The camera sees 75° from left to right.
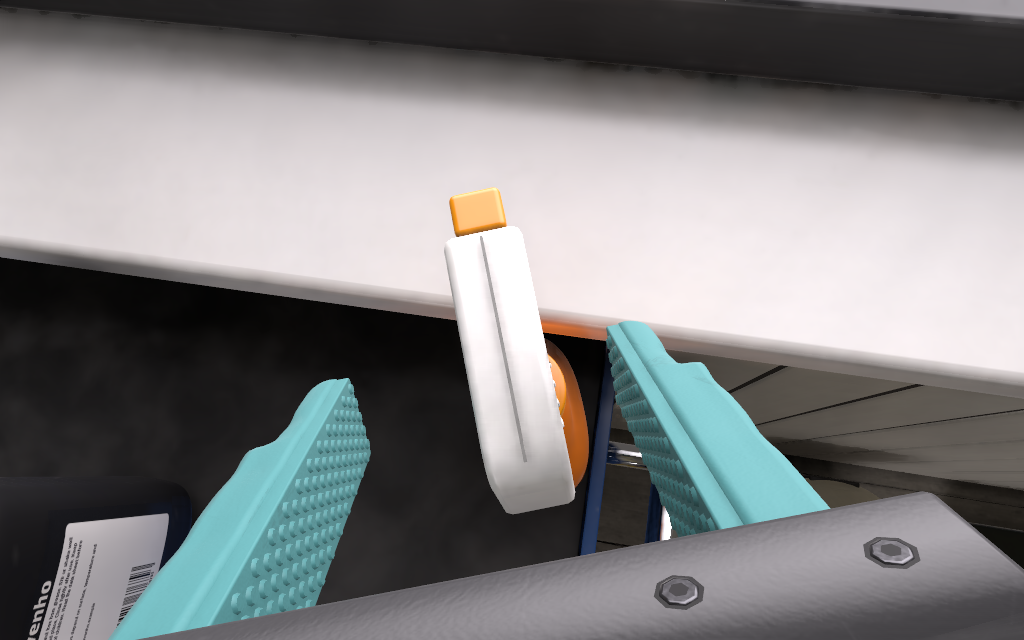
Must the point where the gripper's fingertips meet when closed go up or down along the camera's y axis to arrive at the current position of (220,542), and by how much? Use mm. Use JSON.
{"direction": "down", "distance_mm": 17}

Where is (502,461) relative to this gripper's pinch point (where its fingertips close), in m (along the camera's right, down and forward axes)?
(0.005, 0.020, 0.001)

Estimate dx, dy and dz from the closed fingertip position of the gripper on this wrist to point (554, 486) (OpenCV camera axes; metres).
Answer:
(0.020, 0.029, 0.008)

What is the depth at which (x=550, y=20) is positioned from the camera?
11.22 inches

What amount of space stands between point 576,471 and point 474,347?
0.139 meters

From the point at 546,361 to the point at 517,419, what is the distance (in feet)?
0.061

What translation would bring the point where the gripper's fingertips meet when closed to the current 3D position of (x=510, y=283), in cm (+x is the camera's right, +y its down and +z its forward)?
(0.7, -3.0, 0.8)

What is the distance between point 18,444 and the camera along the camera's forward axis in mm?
427

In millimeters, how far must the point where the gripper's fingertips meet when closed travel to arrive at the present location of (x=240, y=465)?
68

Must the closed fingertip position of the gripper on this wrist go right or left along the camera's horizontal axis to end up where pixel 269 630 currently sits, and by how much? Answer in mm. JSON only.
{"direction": "left", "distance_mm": 19}

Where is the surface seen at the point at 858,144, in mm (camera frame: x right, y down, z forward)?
(153, -78, 293)

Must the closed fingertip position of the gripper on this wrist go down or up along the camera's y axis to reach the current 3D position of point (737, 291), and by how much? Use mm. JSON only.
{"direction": "up", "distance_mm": 32}

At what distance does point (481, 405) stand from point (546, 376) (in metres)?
0.020

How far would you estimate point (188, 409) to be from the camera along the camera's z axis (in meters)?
0.424

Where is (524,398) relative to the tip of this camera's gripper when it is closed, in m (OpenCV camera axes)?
(0.011, 0.002, 0.002)

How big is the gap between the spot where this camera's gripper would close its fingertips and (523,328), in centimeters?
2.1

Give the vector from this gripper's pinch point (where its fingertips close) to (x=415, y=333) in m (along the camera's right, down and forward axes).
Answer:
(-0.054, -0.011, 0.239)

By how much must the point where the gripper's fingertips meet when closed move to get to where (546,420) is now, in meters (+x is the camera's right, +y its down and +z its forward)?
(0.017, 0.008, 0.001)

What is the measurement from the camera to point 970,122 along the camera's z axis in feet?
0.956

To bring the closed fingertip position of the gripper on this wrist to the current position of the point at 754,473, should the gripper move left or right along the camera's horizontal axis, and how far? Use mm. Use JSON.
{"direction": "right", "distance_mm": 44}
